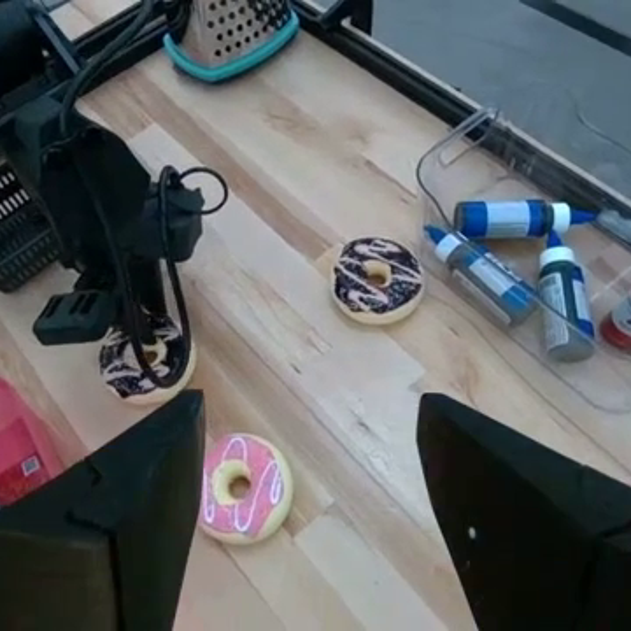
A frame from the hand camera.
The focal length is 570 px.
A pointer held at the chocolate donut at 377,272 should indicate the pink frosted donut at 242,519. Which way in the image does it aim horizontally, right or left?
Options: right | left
left
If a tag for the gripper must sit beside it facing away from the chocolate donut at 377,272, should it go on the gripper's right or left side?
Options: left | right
left
